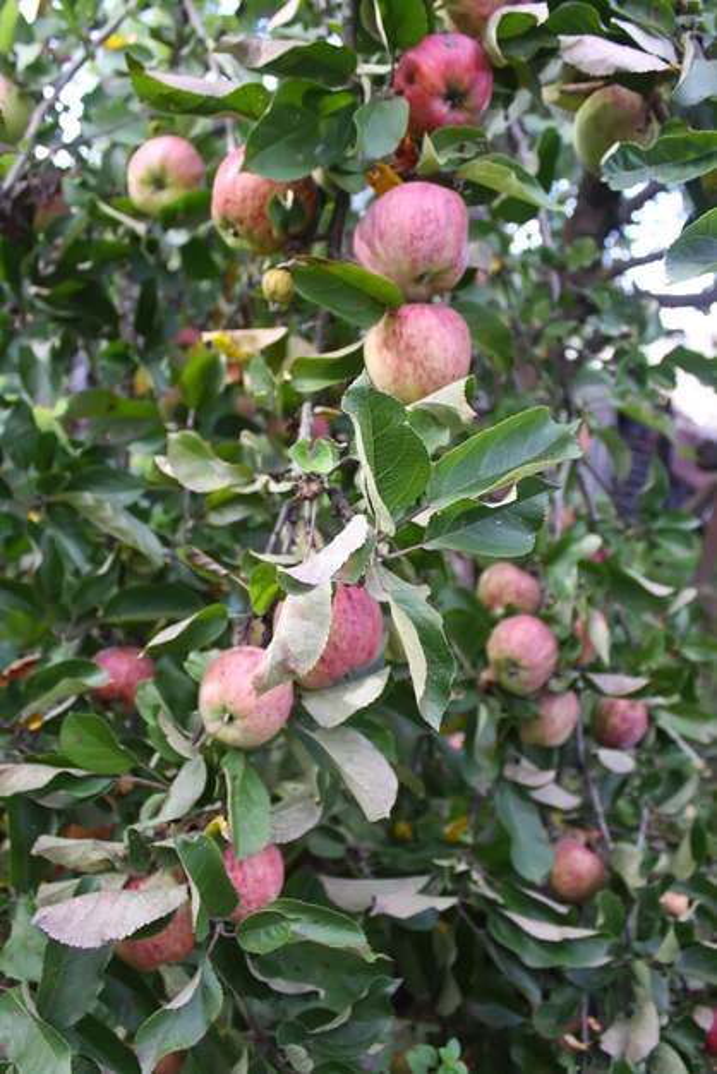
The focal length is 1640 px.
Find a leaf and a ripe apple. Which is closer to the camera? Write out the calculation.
Leaf: at (386, 452), depth ≈ 83.7 cm
Ripe apple: at (415, 239), depth ≈ 97.1 cm
Comparison: 83.7 < 97.1
Answer: leaf
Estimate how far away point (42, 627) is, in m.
1.143
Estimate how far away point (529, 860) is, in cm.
118.3
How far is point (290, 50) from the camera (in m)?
0.964
